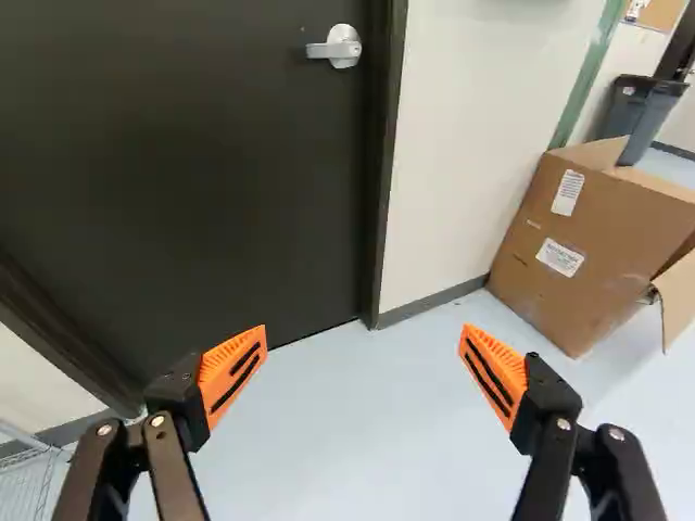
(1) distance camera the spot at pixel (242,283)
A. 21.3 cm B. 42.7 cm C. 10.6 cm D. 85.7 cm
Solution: D.
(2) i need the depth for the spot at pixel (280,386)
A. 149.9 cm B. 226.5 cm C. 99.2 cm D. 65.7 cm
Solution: C.
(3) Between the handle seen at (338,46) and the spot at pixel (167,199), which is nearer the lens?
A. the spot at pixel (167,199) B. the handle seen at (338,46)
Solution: B.
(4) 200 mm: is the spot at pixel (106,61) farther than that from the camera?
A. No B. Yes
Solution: B.
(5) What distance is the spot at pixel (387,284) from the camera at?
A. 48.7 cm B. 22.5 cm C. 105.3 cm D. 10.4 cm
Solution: C.
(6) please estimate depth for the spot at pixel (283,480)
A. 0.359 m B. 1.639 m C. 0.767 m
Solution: C.
